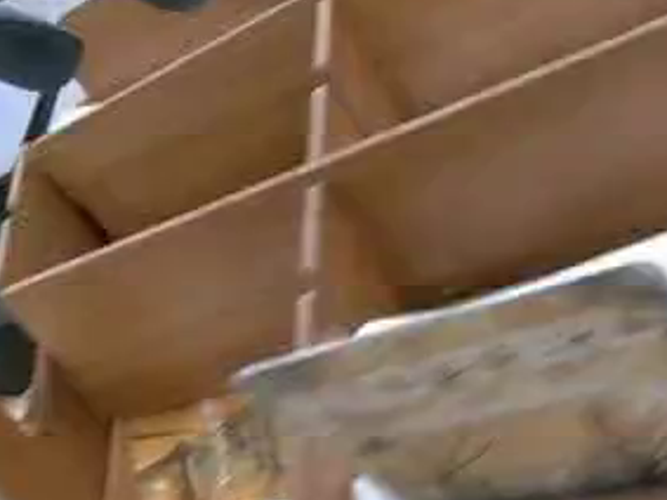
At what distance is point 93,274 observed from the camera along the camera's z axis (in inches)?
9.11

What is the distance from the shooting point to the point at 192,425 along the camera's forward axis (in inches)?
9.75

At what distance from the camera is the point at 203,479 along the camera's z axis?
9.33 inches

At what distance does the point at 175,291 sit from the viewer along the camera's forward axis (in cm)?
23.0

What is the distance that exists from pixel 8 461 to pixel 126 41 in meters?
0.116

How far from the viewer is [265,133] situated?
0.823ft

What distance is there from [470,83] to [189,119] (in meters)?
0.067

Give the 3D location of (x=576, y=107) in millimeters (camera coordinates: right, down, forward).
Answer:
(42, -24, 192)

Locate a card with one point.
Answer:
[505, 397]

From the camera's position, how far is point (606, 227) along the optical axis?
20.5 cm

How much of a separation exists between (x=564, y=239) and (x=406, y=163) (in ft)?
0.114

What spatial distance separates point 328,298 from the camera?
0.195m

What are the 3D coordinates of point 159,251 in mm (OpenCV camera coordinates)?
(-39, 0, 224)

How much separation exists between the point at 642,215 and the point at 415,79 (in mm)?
63

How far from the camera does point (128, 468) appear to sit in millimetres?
251
